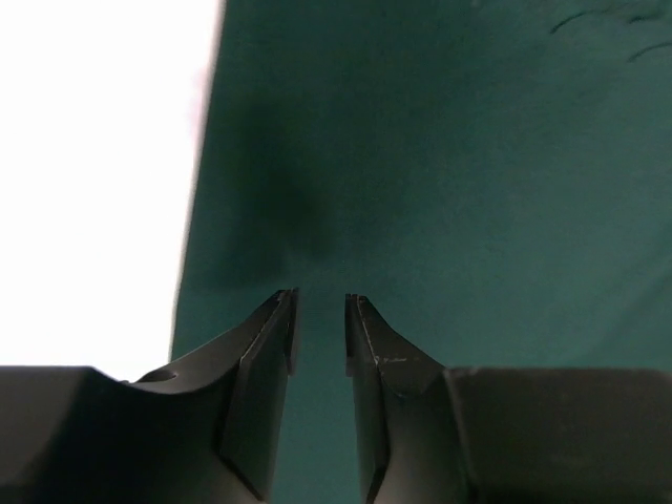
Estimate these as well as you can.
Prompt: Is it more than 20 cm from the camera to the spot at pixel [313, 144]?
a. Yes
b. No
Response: b. No

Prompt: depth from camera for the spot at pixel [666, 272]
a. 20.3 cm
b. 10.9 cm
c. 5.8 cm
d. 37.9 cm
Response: a. 20.3 cm

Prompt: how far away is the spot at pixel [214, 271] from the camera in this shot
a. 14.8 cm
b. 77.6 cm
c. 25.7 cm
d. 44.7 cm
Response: a. 14.8 cm

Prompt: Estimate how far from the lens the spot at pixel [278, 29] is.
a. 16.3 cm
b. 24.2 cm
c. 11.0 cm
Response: c. 11.0 cm

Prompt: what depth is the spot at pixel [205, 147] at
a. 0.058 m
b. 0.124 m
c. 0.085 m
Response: b. 0.124 m

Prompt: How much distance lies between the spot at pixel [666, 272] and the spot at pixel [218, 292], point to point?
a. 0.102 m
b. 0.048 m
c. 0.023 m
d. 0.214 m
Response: d. 0.214 m

